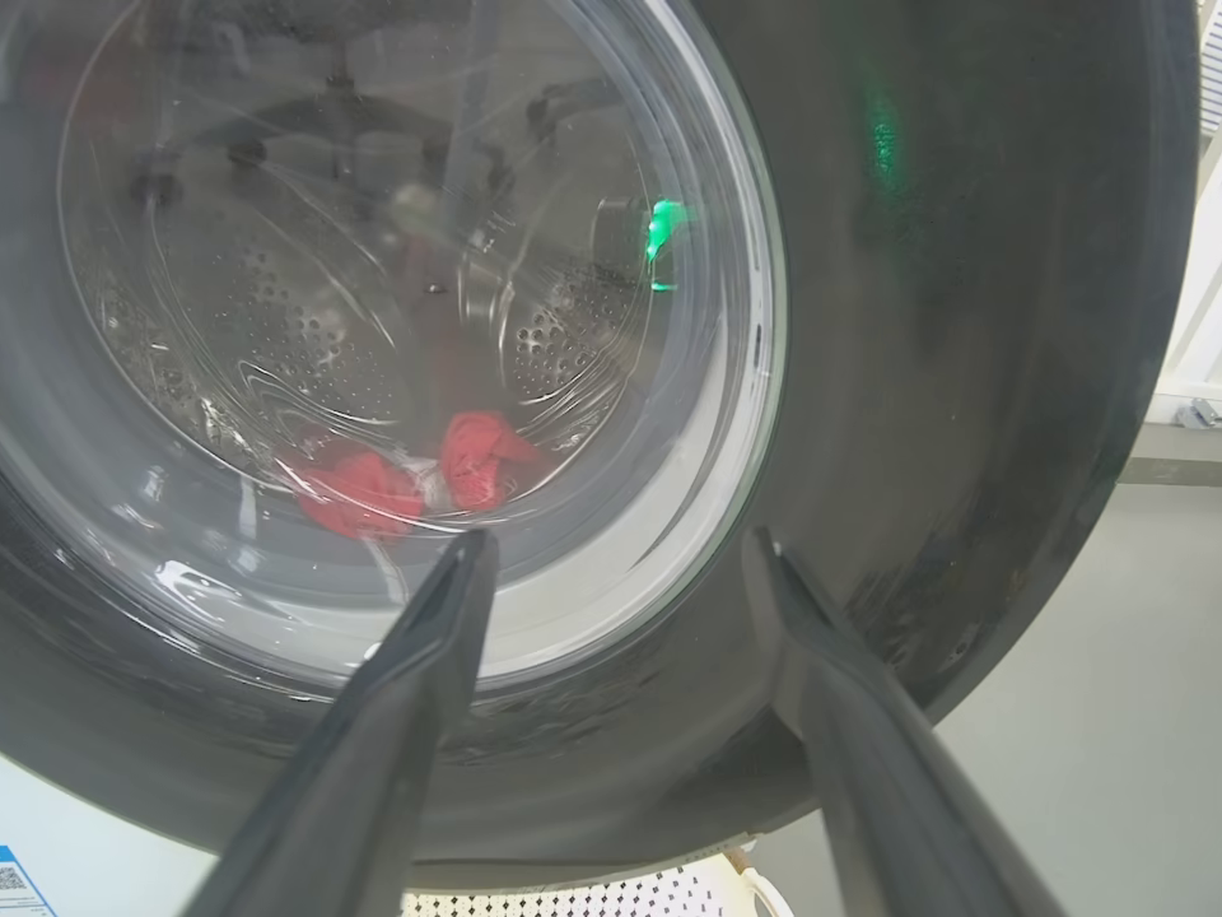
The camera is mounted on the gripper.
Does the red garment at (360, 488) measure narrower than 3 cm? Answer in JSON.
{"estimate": false}
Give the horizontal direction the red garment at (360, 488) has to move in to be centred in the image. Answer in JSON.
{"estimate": "right"}
